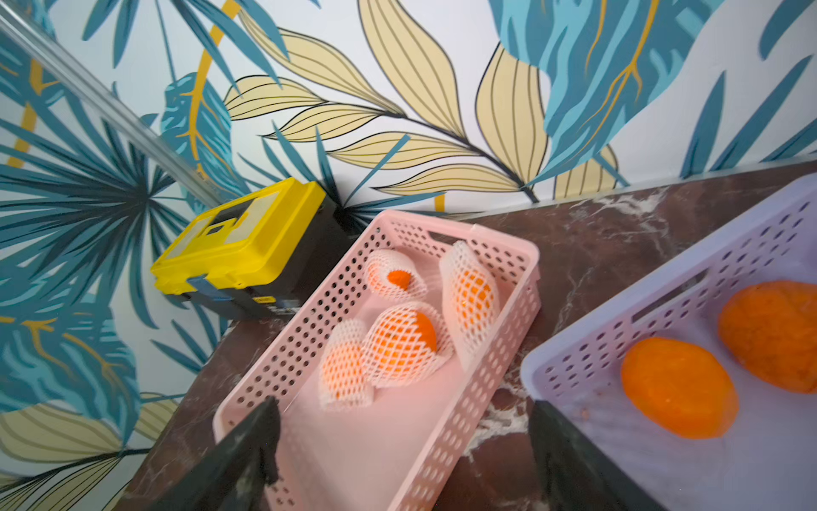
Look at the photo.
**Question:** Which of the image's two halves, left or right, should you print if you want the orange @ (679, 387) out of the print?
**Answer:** Left.

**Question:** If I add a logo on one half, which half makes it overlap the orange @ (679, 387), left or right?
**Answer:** Right.

